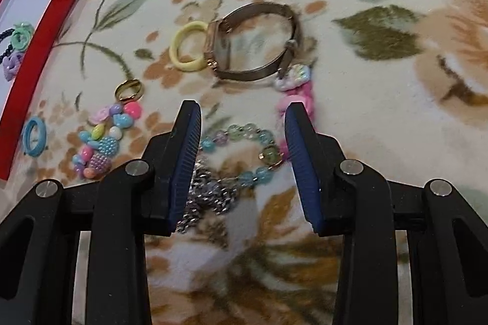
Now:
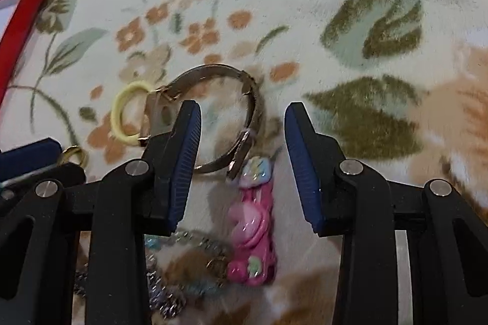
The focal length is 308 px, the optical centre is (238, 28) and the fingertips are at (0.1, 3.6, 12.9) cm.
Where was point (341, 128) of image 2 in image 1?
[361, 40]
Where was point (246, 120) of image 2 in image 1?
[289, 39]
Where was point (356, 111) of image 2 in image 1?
[371, 28]
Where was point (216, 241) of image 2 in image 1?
[268, 131]
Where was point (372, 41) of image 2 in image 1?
out of view
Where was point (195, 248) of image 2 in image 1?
[249, 141]
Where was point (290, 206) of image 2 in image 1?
[327, 98]
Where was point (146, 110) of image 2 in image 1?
[205, 39]
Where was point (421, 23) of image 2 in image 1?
out of view
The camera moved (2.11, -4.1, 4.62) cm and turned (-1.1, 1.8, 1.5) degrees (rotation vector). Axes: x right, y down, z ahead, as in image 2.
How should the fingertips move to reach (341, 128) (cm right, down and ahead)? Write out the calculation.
In image 1: (361, 40)
Lens distortion: significant, but it mostly cancels in the depth
With the camera's turn undone = (361, 40) rotated by (1.1, -1.8, -1.5) degrees = (350, 31)
Parallax in y = 31 - 128 = -97 px
Pixels from centre = 31 - 28 = 3 px
Depth = (focal length · move down - pixels from centre · move ahead) / parallax = (308 · (-4.1) - 3 · 4.62) / (-97) = (-1262.8 - 13.86) / (-97) = -1276.66 / (-97) = 13.2 cm
Right of the camera ≈ 4.7 cm
Down from the camera ≈ 4.6 cm
Offset = (right, down, depth) - fingertips = (4.7, 4.6, 13.2) - (0.1, 3.6, 12.9) = (4.6, 1.0, 0.3) cm
Between the fingers? maybe
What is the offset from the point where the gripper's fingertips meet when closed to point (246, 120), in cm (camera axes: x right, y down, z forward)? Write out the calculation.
In image 1: (289, 39)
Lens distortion: small
With the camera's turn undone = (289, 39) rotated by (1.1, -1.8, -1.5) degrees = (279, 32)
Parallax in y = 32 - 120 = -88 px
Pixels from centre = 32 - 28 = 4 px
Depth = (focal length · move down - pixels from centre · move ahead) / parallax = (308 · (-4.1) - 4 · 4.62) / (-88) = (-1262.8 - 18.48) / (-88) = -1281.28 / (-88) = 14.6 cm
Right of the camera = (x - centre x) · depth / focal length = (246 - 238) · 14.6 / 308 = 0.4 cm
Down from the camera = (y - centre y) · depth / focal length = (120 - 28) · 14.6 / 308 = 4.4 cm
Offset = (right, down, depth) - fingertips = (0.4, 4.4, 14.6) - (0.1, 3.6, 12.9) = (0.3, 0.8, 1.7) cm
Between the fingers? maybe
